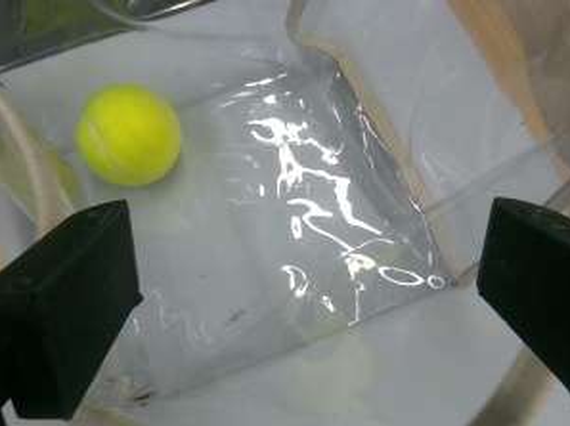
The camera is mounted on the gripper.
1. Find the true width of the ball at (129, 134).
Close to 64 millimetres.
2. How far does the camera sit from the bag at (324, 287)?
It's about 288 millimetres away.
